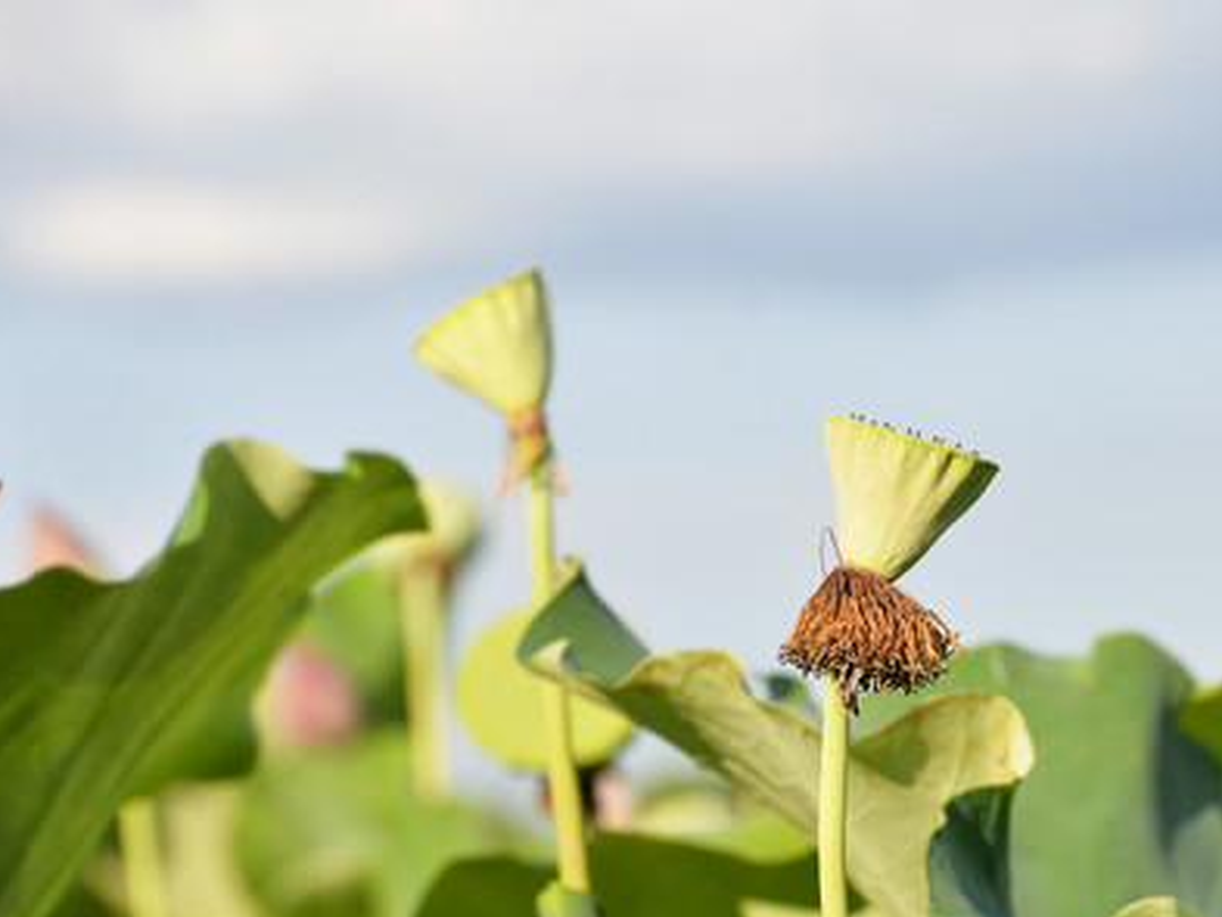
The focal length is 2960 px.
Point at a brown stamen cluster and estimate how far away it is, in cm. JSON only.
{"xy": [869, 635], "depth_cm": 121.9}
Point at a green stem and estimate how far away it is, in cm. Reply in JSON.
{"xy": [555, 697], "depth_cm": 169.9}
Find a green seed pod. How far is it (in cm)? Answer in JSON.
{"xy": [878, 554], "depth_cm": 123.5}
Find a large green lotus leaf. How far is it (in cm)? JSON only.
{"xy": [794, 760], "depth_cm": 157.9}
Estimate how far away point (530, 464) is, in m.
1.682
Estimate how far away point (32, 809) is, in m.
1.837
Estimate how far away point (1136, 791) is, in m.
1.852
